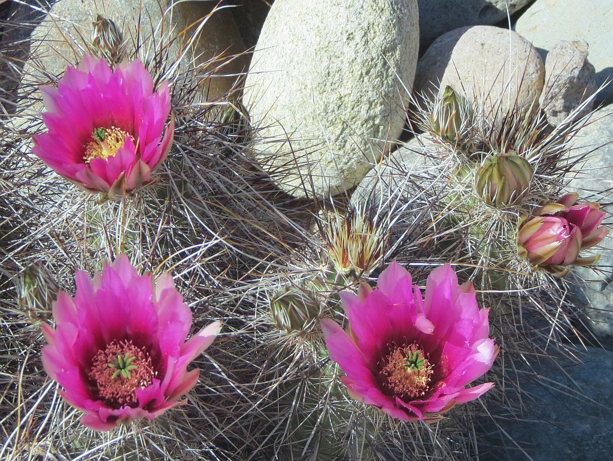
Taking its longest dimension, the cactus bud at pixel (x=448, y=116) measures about 2.4 cm.
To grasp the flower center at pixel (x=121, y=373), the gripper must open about 2.3 cm.
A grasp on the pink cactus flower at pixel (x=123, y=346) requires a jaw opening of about 6.0 cm.
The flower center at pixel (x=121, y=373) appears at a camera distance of 32.6 cm.
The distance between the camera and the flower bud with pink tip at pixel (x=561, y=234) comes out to 36.9 cm.
